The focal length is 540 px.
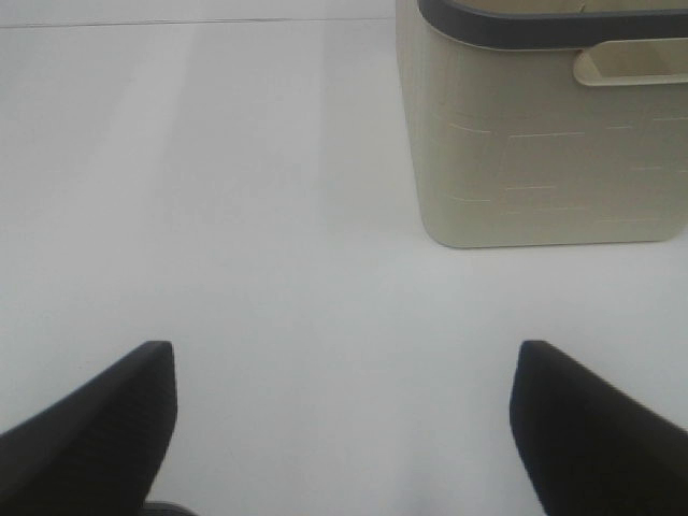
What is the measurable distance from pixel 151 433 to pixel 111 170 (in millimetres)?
490

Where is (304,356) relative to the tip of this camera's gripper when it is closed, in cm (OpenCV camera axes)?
(-3.0, 5.8, 29.1)

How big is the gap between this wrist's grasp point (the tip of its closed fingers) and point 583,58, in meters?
0.261

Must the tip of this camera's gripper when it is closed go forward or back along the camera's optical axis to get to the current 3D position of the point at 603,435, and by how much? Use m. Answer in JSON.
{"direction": "back", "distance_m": 0.035}

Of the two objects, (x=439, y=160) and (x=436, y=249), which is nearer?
(x=439, y=160)

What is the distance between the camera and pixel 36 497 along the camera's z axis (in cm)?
6.8

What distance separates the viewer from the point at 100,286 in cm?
45.2

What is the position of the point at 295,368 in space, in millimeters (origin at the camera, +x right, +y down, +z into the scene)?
(-37, 97, 405)

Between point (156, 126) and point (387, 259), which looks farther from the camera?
point (156, 126)

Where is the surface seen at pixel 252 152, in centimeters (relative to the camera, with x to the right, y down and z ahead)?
(-9.6, -9.1, 56.1)

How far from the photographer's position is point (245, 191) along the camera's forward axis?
523 mm

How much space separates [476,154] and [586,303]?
16.8 centimetres

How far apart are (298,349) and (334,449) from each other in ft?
0.265

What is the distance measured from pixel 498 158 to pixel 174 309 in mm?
277

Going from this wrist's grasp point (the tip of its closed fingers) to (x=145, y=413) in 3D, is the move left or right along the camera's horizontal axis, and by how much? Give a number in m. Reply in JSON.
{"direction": "left", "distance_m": 0.038}

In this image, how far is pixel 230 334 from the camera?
423mm

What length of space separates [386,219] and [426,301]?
9.5 centimetres

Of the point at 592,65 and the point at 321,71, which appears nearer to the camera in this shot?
the point at 592,65

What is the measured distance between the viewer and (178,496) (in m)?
0.349

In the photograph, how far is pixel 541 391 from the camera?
107 millimetres

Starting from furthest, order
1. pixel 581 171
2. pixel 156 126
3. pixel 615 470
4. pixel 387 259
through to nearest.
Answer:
pixel 156 126 > pixel 387 259 > pixel 581 171 > pixel 615 470

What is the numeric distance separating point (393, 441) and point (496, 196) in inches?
7.64

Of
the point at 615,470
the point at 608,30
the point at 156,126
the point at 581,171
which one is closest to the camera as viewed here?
the point at 615,470

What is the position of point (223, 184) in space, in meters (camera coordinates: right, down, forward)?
(-0.119, -0.054, 0.530)

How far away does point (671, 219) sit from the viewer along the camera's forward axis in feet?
1.451

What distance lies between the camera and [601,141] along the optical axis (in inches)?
14.24

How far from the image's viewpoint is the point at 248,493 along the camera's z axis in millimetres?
349
